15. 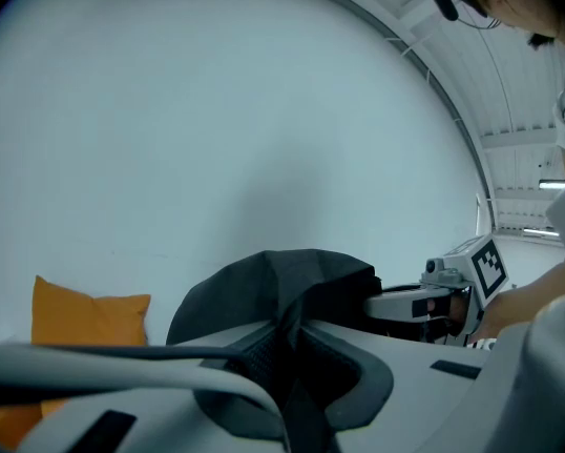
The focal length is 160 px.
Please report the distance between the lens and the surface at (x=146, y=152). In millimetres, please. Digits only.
313

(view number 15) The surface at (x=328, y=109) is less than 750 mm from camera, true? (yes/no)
Yes

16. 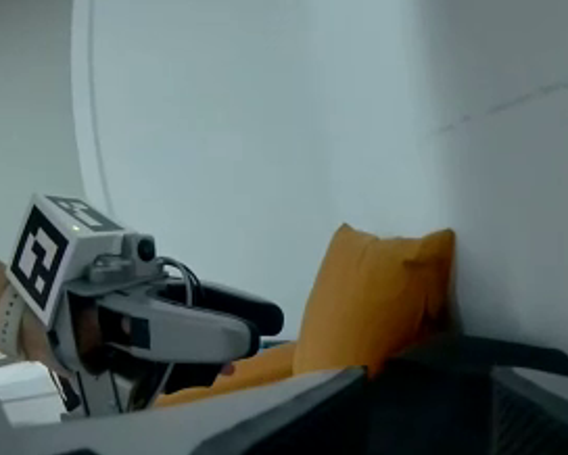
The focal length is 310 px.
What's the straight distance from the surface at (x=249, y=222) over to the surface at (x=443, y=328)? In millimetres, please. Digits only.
1088

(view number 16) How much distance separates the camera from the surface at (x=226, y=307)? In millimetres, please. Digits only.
277

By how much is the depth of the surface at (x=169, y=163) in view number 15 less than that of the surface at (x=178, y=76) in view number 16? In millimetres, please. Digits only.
983

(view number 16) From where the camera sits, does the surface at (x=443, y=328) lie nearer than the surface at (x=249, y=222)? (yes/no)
Yes

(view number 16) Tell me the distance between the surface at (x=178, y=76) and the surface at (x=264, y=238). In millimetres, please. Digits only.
758

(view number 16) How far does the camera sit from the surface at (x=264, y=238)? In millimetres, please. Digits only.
1376

